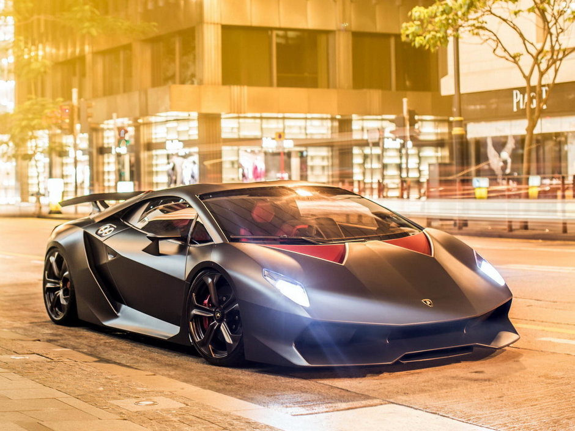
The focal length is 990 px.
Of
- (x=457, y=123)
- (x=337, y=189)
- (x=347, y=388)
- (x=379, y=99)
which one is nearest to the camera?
(x=347, y=388)

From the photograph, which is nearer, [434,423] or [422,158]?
[434,423]

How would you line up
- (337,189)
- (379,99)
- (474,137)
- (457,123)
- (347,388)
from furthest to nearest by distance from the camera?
(379,99) → (474,137) → (457,123) → (337,189) → (347,388)

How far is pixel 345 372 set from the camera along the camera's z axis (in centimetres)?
615

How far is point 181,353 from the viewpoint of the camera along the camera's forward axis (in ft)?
23.2

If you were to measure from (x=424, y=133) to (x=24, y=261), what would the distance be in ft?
132

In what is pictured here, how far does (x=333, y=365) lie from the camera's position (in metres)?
5.82

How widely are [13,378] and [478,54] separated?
31.9 m

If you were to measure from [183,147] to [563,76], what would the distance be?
68.9 feet

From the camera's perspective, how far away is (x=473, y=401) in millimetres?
5277

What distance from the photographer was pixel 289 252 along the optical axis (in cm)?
628

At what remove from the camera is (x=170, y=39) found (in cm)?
4994

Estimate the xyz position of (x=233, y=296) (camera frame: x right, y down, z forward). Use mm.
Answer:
(-336, 511, 6238)

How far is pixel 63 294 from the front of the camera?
843cm

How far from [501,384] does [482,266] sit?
1230 millimetres

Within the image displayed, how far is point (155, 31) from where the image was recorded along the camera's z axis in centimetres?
4597

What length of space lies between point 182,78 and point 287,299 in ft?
145

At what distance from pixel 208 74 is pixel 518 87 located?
16623 mm

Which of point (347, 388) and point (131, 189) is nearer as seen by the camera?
point (347, 388)

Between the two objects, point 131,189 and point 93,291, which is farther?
point 131,189

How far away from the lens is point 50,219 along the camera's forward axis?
1346 inches

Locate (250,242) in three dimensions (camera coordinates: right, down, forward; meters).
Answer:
(-0.24, 0.18, 6.50)

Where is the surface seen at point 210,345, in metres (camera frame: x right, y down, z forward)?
(-0.50, 0.84, 6.46)
